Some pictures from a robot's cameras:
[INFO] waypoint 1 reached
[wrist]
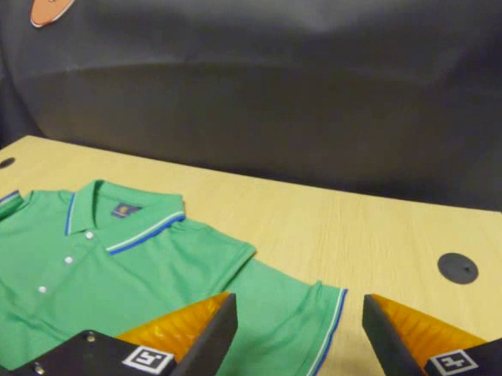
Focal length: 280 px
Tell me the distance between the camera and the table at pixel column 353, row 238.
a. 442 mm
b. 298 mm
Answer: b
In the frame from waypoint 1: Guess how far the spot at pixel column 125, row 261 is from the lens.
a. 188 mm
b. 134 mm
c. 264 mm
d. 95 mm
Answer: c
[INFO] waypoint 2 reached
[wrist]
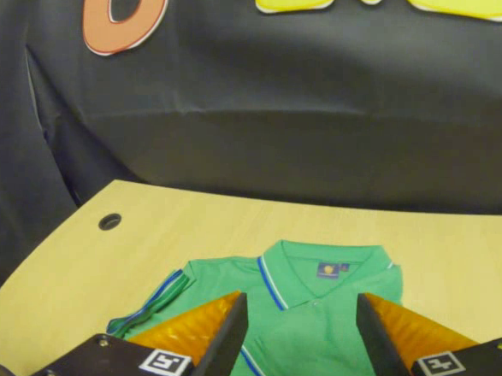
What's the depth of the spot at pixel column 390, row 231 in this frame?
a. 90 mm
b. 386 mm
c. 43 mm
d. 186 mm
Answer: b
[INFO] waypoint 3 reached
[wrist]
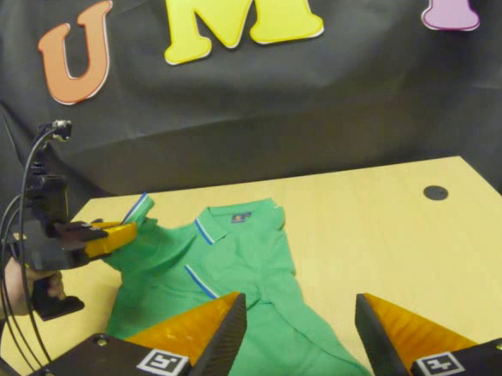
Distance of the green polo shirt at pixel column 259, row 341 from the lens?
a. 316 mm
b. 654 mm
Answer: a
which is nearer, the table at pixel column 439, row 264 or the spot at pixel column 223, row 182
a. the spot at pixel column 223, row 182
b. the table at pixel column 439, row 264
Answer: b
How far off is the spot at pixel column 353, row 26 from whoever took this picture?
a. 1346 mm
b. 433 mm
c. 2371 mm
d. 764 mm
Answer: b
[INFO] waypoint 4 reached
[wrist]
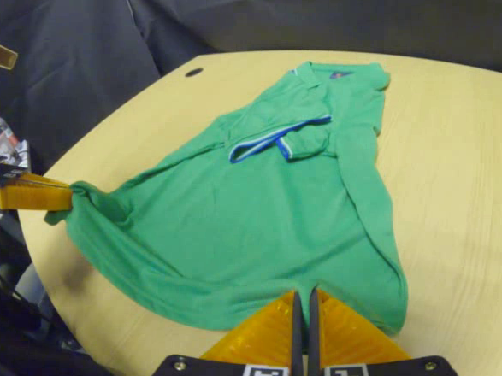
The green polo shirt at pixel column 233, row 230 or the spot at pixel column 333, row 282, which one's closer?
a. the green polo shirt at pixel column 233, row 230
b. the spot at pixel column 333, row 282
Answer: b
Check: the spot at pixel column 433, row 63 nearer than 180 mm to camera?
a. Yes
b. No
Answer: b
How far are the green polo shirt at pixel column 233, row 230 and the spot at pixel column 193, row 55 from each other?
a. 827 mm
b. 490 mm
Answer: a
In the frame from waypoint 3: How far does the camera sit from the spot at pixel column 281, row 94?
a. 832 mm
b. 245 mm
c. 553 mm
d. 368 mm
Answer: c
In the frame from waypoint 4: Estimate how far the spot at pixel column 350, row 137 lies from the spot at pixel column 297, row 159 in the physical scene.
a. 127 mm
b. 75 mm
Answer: b
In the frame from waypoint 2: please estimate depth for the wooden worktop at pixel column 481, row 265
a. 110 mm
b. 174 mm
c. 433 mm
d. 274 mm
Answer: d
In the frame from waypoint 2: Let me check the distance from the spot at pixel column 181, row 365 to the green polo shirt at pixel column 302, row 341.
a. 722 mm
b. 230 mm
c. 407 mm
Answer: b
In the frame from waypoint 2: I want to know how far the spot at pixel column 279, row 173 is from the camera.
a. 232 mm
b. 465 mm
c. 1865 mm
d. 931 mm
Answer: b
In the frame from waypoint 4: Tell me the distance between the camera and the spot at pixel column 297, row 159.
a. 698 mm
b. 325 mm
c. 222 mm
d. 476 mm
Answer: b
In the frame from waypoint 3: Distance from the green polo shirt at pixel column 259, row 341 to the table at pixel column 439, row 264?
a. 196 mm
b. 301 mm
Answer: b
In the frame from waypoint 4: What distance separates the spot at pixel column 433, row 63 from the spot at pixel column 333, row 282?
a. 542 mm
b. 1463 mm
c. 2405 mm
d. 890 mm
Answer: a
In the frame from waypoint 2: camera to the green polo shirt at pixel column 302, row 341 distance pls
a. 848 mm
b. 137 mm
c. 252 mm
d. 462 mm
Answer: c
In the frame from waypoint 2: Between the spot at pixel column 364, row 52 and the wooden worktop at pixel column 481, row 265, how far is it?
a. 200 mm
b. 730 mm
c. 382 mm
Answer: c
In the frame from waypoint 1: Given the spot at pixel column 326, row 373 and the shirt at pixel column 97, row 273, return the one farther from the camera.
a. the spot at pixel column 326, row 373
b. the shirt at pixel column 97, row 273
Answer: b
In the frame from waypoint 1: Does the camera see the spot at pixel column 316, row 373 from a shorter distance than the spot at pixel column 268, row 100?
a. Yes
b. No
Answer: a
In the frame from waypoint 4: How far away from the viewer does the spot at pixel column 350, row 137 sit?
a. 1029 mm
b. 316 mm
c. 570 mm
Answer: b
